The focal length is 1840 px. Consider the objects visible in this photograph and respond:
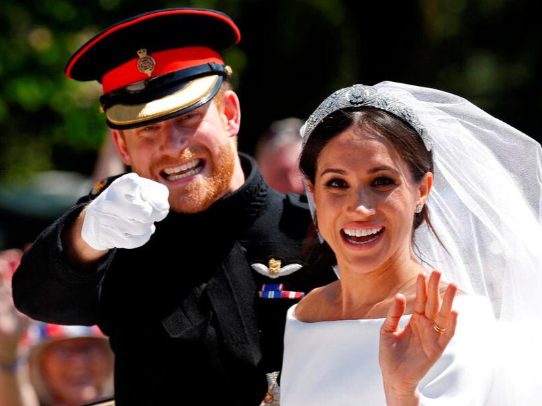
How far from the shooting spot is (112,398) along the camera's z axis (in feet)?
22.2

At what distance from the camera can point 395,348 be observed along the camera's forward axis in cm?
418

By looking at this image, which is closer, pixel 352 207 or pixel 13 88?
pixel 352 207

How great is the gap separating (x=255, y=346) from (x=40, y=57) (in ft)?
31.0

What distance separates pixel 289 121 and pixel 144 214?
5969 millimetres

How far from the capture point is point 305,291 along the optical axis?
19.8 feet

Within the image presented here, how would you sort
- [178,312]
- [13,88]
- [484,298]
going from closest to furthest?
[484,298] < [178,312] < [13,88]

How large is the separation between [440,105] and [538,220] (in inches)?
17.5

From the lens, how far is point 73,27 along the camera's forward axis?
599 inches

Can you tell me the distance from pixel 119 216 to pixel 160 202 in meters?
0.12

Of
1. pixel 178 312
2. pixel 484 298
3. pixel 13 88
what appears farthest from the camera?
pixel 13 88

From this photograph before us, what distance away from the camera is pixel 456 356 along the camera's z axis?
4328mm

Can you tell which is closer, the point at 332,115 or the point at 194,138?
the point at 332,115

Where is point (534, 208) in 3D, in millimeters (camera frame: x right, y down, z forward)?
(739, 16, 5153)

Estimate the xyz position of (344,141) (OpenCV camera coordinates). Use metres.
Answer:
(0.19, -0.16, 4.84)

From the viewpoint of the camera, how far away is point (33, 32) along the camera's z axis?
15171mm

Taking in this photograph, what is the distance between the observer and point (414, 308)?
4.31 metres

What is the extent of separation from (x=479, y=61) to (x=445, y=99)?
17124mm

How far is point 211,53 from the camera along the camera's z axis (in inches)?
253

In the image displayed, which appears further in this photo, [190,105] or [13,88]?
[13,88]

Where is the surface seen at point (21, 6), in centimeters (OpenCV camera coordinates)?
(-207, -163, 1523)

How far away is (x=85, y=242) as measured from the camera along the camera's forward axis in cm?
545

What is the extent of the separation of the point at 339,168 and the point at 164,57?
4.93 feet
